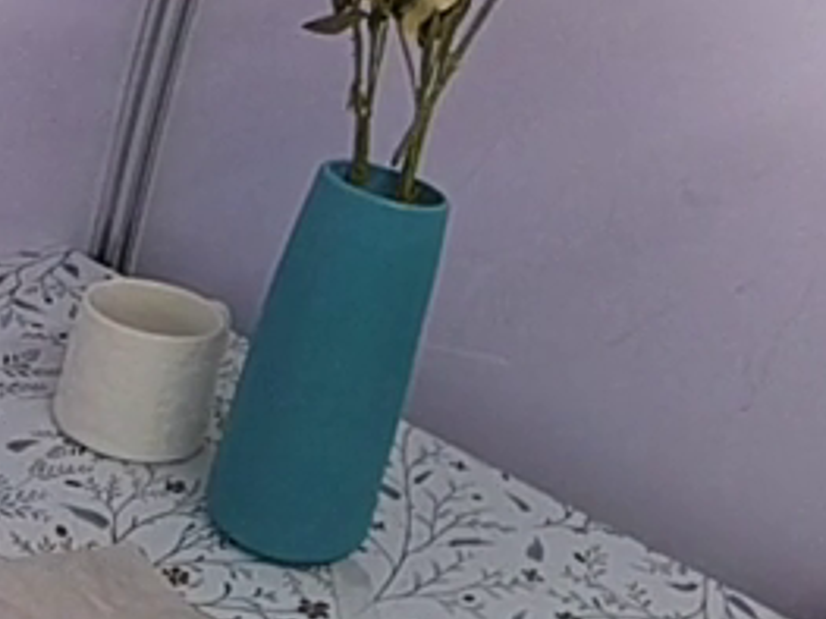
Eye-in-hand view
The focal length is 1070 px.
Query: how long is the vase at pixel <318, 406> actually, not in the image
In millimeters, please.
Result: 222 millimeters
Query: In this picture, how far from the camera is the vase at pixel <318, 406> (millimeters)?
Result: 548 millimeters
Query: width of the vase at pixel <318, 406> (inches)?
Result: 3.3 inches
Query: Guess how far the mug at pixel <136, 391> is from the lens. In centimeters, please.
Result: 60.6 centimeters
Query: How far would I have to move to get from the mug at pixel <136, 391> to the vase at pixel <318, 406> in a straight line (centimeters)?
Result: 13.3 centimeters
